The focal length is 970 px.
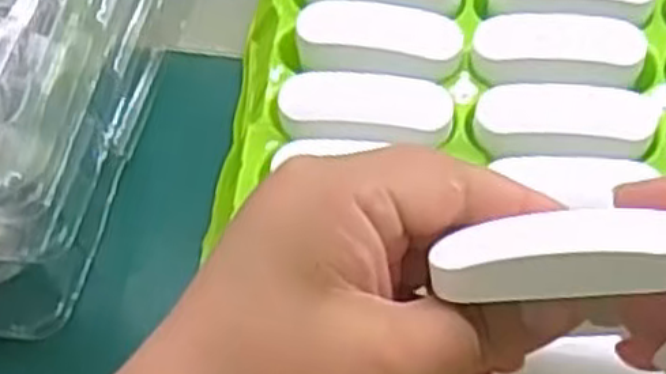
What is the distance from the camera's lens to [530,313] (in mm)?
247

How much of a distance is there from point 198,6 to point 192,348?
246mm

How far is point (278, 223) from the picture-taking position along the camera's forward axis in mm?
239

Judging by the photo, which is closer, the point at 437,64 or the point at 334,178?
the point at 334,178

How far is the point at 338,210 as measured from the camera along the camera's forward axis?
0.242 metres

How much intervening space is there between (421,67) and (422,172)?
138 millimetres

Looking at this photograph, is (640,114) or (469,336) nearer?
(469,336)

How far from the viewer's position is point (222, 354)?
232 millimetres

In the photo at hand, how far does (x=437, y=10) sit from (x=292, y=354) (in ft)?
0.710

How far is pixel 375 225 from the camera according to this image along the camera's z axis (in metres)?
0.247

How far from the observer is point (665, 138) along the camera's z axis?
370 mm

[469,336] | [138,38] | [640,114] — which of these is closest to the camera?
[469,336]

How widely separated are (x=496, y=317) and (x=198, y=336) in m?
0.076

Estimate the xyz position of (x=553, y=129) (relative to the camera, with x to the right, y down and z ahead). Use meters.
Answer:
(0.082, -0.021, 0.364)

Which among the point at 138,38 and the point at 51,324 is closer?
the point at 51,324

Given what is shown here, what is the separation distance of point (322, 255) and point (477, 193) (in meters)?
0.052

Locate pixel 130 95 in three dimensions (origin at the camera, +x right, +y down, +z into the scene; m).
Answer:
(-0.085, -0.038, 0.411)

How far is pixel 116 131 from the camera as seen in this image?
0.398m

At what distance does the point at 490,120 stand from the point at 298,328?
0.530 ft

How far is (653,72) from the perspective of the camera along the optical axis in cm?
38.6

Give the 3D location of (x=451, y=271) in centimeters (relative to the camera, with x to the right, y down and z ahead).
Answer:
(3.0, 2.1, 24.3)

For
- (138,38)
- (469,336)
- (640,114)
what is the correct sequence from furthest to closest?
1. (138,38)
2. (640,114)
3. (469,336)

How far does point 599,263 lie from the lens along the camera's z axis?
0.232 metres
